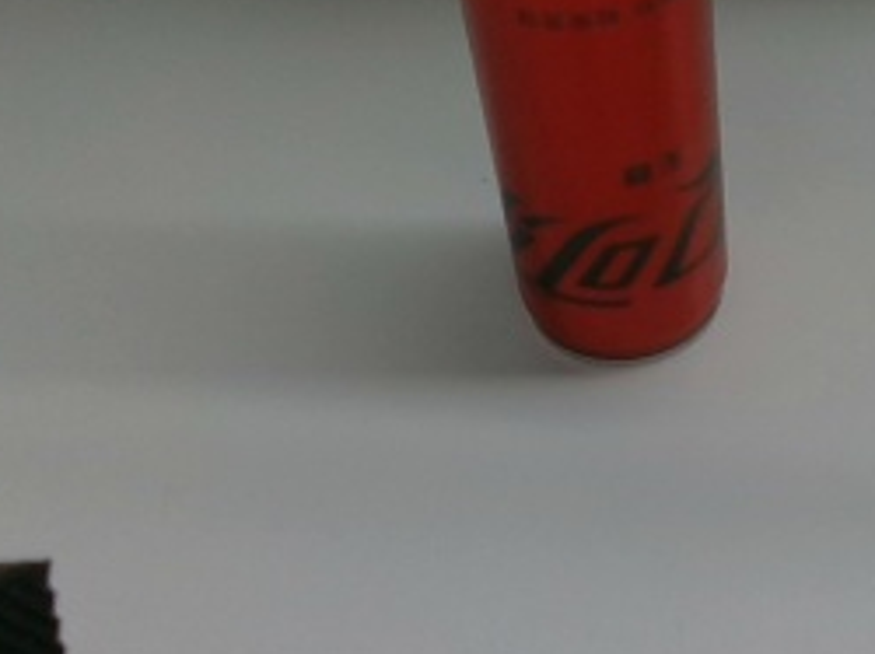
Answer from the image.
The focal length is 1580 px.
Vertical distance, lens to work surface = 32 cm.
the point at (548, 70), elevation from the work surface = 10 cm.
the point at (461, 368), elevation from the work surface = 0 cm.
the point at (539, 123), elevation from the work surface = 9 cm.
